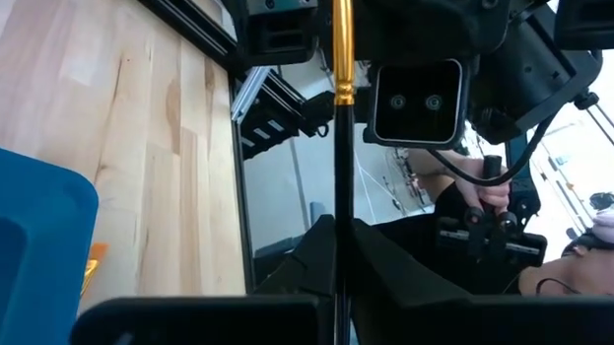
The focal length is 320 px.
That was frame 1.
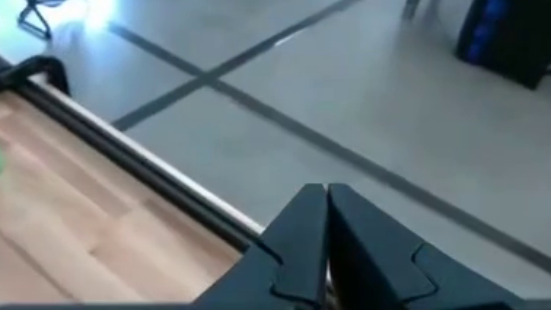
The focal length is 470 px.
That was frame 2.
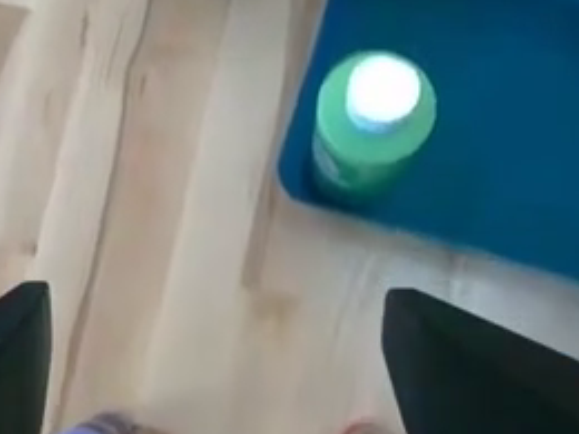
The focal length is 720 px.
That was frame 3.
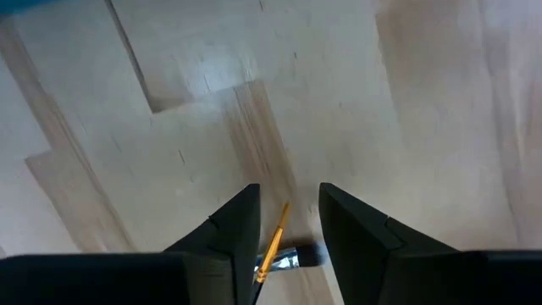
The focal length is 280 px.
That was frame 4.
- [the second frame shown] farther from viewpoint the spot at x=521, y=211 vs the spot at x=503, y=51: spot at x=503, y=51
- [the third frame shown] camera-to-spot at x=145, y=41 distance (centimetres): 46
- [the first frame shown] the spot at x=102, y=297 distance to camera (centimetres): 25
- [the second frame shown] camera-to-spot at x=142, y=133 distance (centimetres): 186
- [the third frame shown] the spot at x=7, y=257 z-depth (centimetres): 44
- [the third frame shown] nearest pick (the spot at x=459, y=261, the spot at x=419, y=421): spot at x=419, y=421
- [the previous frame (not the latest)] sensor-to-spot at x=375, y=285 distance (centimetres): 45
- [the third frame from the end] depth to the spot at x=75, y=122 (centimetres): 59
